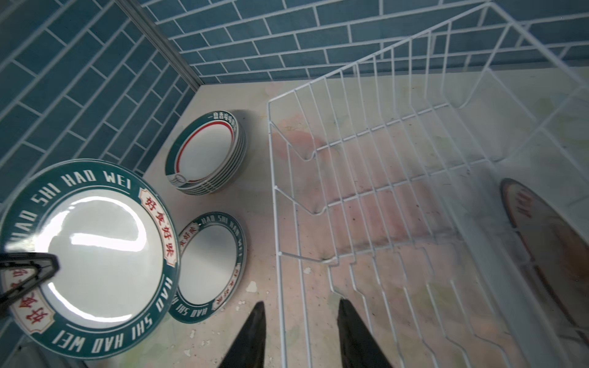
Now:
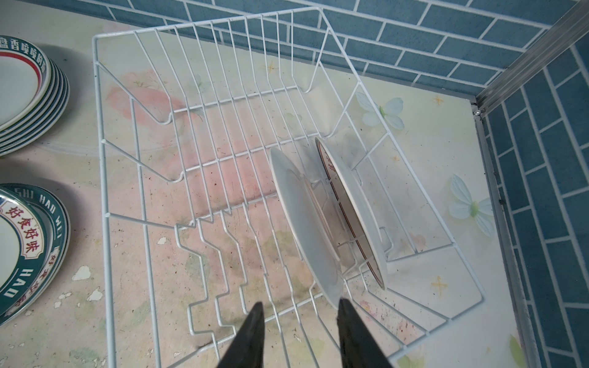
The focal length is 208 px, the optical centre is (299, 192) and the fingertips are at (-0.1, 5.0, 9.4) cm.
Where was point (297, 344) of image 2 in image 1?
out of view
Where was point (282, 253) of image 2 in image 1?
[441, 314]
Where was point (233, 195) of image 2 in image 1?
[373, 232]
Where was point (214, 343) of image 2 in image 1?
out of view
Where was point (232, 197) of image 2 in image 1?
[372, 235]
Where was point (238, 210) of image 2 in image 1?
[380, 250]
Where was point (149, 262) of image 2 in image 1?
[303, 293]
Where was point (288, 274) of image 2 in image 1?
[459, 348]
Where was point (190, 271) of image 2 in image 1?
[331, 308]
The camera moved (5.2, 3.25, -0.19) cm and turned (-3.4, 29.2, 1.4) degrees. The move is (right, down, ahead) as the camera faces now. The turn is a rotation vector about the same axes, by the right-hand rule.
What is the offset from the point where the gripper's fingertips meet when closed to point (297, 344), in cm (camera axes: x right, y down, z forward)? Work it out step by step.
In image 1: out of view, so can't triangulate
Depth ≈ 27.5 cm
Right of the camera ≈ -0.3 cm
Down from the camera ≈ 18.8 cm
Offset = (right, down, depth) - fingertips = (-0.3, 18.8, 27.5) - (-0.1, 5.0, 9.4) = (-0.2, 13.8, 18.1) cm
Between the fingers? no
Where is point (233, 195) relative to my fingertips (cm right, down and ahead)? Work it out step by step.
In image 1: (373, 232)
Lens distortion: small
Without the rotation = (373, 232) rotated by (3.4, -29.2, -1.4) degrees = (264, 217)
Shift in x = 264 - 233 = 31 px
Pixels from centre = 264 - 299 = -35 px
Depth = (focal length · move right - pixels from centre · move ahead) / shift = (208 · 5.2 - (-35) · (-0.19)) / 31 = (1081.6 - 6.65) / 31 = 1074.95 / 31 = 34.7 cm
Right of the camera = (x - centre x) · depth / focal length = (233 - 299) · 34.7 / 208 = -11.0 cm
Down from the camera = (y - centre y) · depth / focal length = (195 - 192) · 34.7 / 208 = 0.5 cm
Offset = (right, down, depth) - fingertips = (-11.0, 0.5, 34.7) - (-0.1, 5.0, 9.4) = (-10.9, -4.5, 25.3) cm
Between the fingers? no
